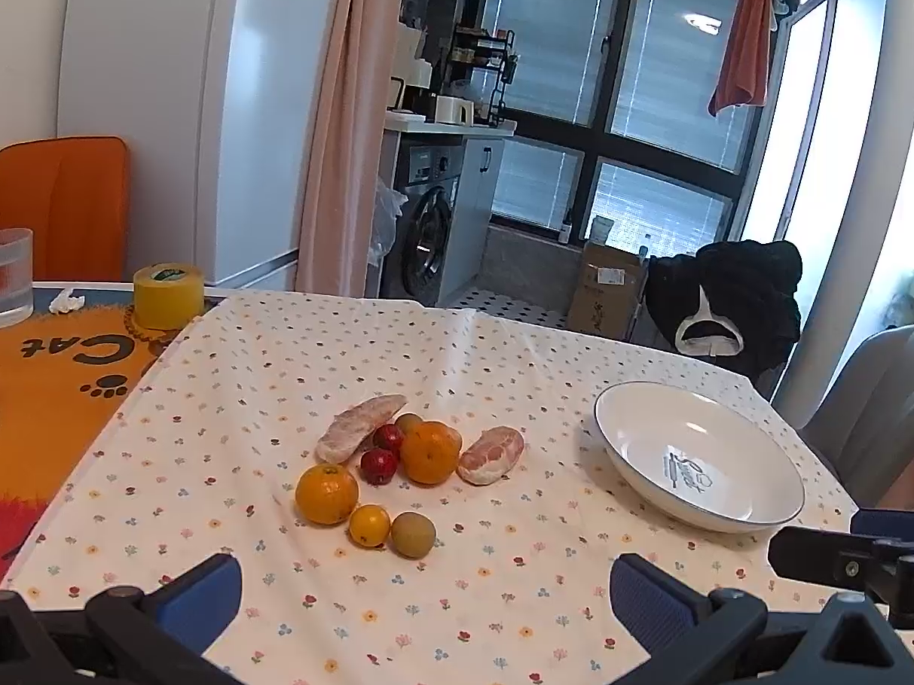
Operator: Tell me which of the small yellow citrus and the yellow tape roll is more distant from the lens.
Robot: yellow tape roll
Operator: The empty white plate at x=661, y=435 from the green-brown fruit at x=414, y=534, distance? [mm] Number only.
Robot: 289
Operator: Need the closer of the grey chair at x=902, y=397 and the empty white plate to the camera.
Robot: empty white plate
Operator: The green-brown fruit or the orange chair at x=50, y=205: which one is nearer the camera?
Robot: green-brown fruit
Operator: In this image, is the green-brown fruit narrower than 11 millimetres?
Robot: No.
